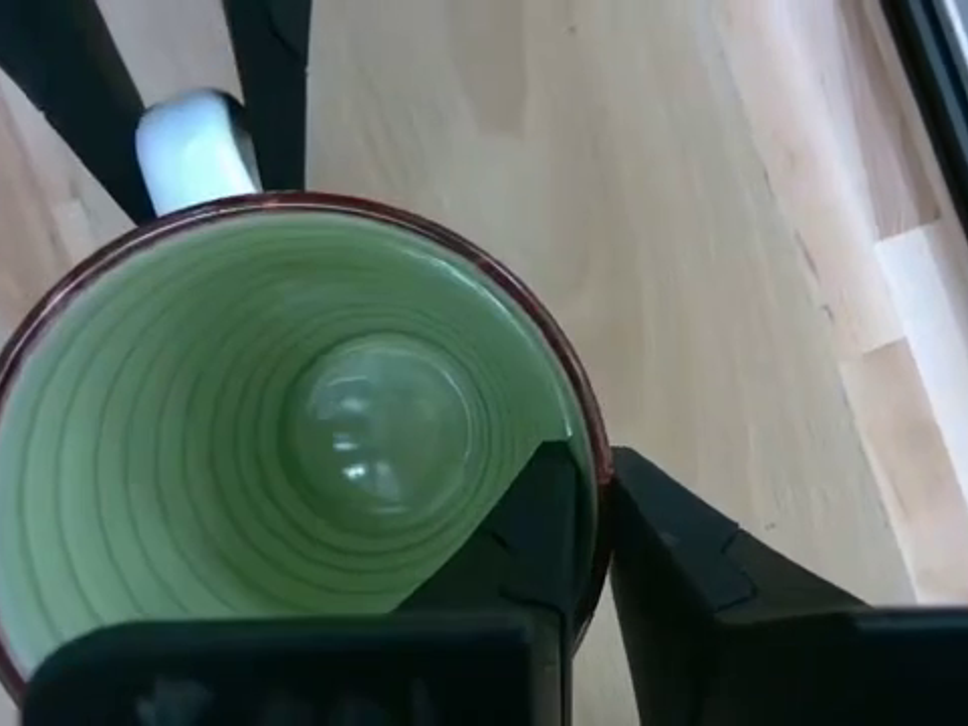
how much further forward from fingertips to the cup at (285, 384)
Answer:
It's 0.048 m.
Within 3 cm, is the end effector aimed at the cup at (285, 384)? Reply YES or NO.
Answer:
NO
